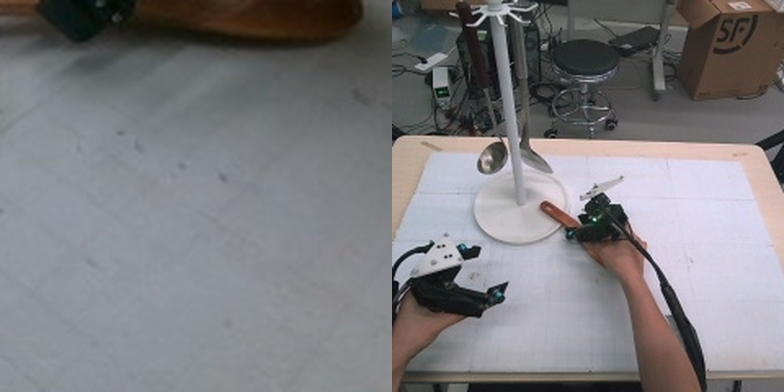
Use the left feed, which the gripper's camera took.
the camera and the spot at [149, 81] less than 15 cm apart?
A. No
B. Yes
A
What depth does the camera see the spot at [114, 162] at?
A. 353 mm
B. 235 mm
B
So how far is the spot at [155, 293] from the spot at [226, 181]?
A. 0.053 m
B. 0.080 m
A
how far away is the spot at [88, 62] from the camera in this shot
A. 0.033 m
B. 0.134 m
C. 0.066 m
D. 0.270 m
D
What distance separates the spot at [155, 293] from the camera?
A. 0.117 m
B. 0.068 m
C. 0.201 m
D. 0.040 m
C
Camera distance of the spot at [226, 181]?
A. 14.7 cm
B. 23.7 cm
B
